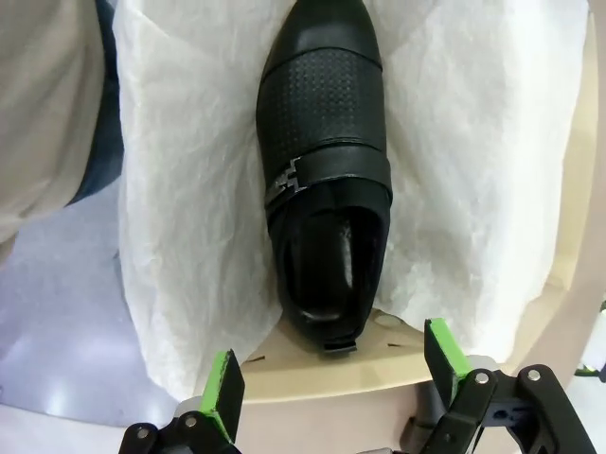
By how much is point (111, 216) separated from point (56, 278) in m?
0.402

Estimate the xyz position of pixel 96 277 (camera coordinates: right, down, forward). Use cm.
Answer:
(-82.9, 12.4, 114.4)

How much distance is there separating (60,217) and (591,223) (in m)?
1.488

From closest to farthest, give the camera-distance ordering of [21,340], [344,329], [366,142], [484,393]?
[484,393]
[366,142]
[344,329]
[21,340]

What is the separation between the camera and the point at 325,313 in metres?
0.226

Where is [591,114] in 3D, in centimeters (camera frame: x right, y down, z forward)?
(30.3, -14.1, 25.9)

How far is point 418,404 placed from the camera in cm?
38.8

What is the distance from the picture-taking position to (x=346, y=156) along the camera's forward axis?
0.172 metres

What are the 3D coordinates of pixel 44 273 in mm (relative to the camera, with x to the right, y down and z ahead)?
(-1086, 115, 1102)

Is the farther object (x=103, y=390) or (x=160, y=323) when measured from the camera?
(x=103, y=390)

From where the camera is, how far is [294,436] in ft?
1.273

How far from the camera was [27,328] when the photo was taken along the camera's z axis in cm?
116.9

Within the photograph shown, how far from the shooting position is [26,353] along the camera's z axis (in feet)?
3.977

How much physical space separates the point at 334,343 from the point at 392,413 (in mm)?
244

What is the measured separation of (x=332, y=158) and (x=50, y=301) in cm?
150.5

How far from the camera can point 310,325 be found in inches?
8.94

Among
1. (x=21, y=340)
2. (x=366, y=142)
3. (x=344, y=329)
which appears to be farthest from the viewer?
(x=21, y=340)

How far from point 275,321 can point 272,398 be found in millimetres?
82

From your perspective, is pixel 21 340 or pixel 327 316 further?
pixel 21 340

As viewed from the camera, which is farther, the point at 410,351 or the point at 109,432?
the point at 109,432

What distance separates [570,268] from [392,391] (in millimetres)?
261

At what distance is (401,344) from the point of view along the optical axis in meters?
0.248

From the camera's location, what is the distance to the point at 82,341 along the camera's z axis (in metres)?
1.231
